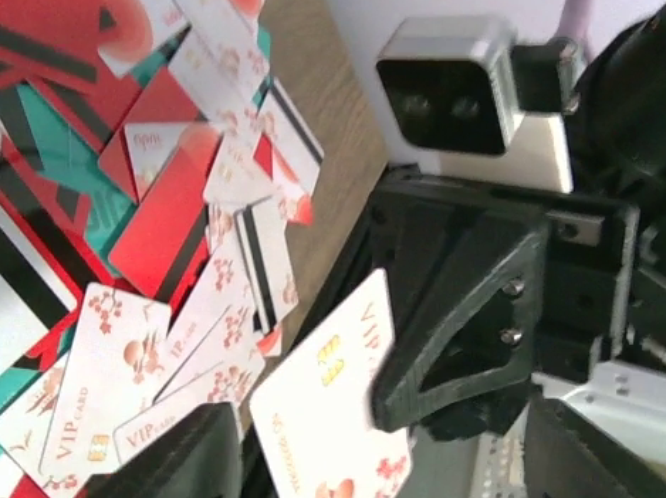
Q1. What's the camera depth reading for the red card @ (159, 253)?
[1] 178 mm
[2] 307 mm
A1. [2]

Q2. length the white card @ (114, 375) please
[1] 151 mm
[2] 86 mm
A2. [2]

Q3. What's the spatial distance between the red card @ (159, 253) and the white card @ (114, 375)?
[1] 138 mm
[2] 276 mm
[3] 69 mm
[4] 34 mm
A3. [3]

